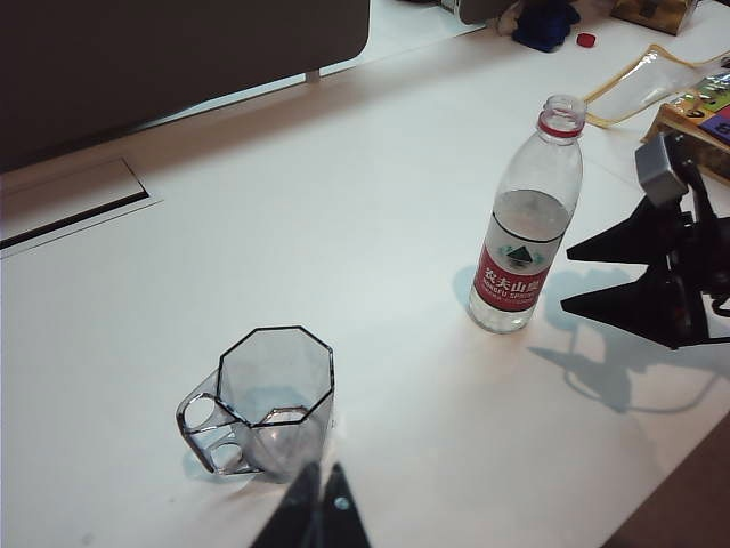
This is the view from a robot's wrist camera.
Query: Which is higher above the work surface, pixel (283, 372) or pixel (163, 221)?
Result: Pixel (283, 372).
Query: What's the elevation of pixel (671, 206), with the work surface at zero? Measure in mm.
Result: 173 mm.
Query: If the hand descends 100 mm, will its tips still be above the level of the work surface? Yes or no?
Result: Yes.
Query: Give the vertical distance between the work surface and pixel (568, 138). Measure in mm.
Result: 208 mm.
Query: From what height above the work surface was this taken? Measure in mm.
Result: 407 mm.
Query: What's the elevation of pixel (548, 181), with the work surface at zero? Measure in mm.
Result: 175 mm.
